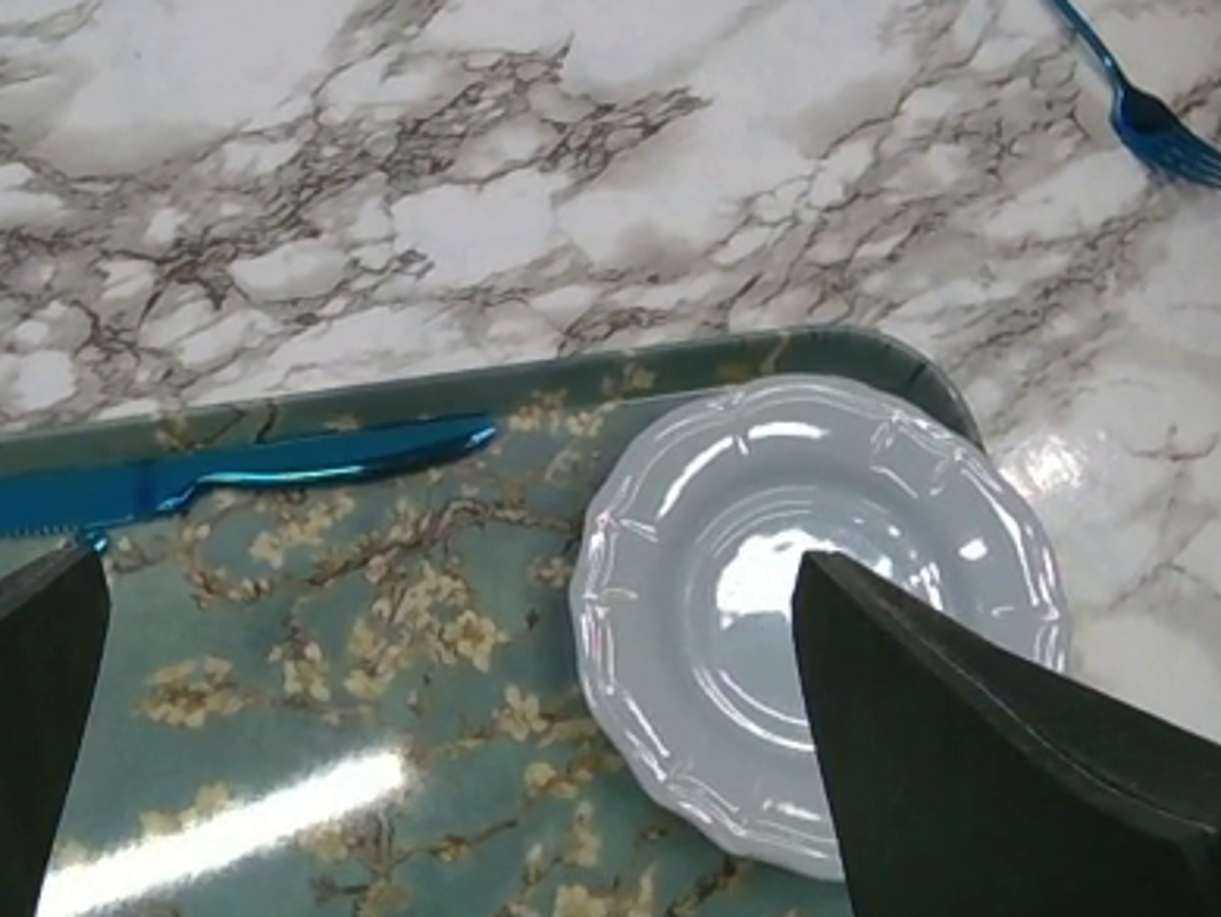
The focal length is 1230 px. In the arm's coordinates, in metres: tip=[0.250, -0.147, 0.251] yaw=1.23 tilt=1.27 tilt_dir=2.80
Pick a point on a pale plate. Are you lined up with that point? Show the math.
Pale plate: at (774, 471)
Going straight down, the gripper lands at: (461, 788)
Error right in the image ≈ 0.096 m
Error up in the image ≈ 0.094 m
Image right, in the arm's axes = (cos(yaw), sin(yaw)) = (cos(1.23), sin(1.23)) = (0.334, 0.942)
Image up, in the arm's axes = (-sin(yaw), cos(yaw)) = (-0.942, 0.334)
Move = error right * image right + error up * image up = 0.096 * (0.334, 0.942) + 0.094 * (-0.942, 0.334) = (-0.056, 0.122) m
New position = tip + move = (0.250, -0.147) + (-0.056, 0.122) = (0.194, -0.025) m
Length of the move = sqrt((-0.056)^2 + 0.122^2) = 0.134 m
Lined up (within 0.02 m)? 0.134 >= 0.02, so no
